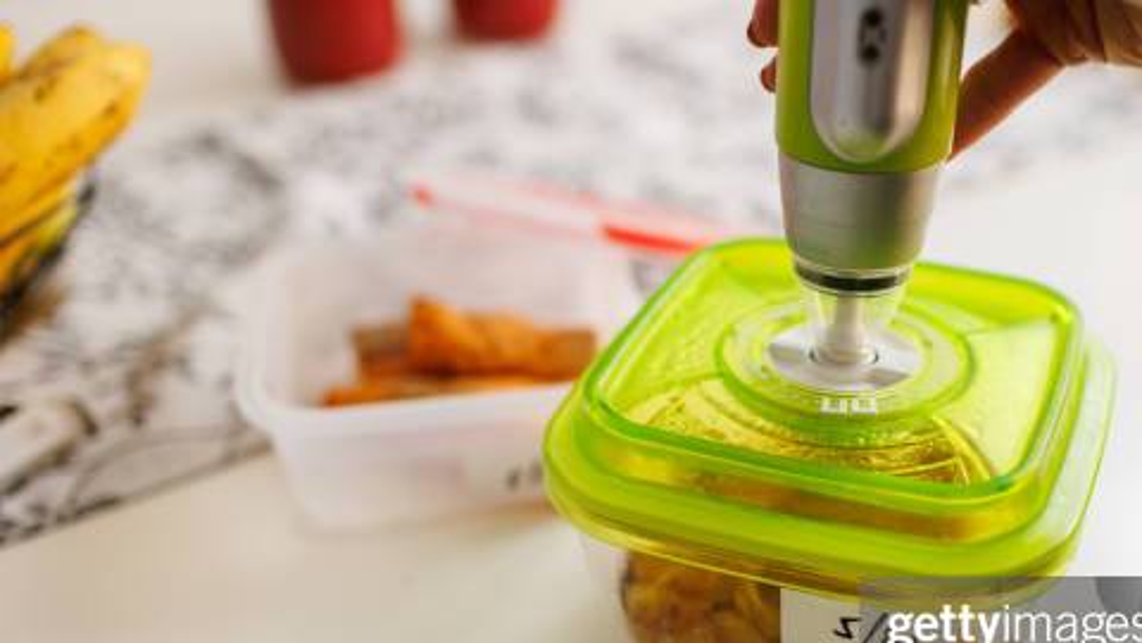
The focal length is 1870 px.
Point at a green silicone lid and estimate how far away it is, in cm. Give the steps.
Location: (845, 451)
Opposite edges: (550, 432), (1107, 427)
Size in the image = √((1107 − 550)² + (432 − 427)²) = 557 px
Actual size ≈ 16.5 cm
Depth = focal length × actual size / size in the image = 1870 × 16.5 / 557 = 55.4 cm
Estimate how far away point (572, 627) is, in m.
0.625
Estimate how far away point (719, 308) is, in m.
0.610
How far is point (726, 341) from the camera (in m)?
0.589
